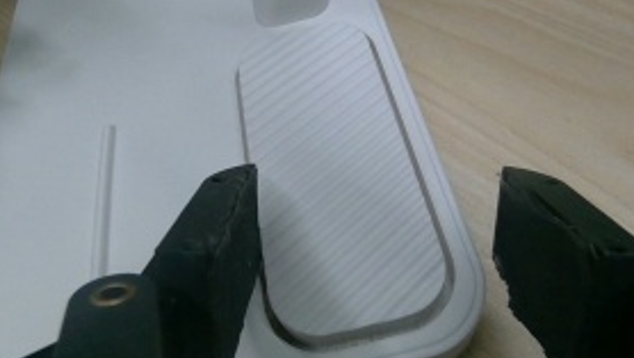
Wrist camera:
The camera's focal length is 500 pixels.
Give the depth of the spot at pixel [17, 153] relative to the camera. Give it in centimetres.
14.1 centimetres

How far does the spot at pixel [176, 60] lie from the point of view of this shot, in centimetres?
15.0 centimetres

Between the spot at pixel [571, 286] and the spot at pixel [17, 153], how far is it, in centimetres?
14.2 centimetres

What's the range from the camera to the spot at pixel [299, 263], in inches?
3.9 inches

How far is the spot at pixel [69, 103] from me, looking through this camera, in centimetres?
14.8 centimetres

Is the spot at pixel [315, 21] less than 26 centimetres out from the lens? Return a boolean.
true

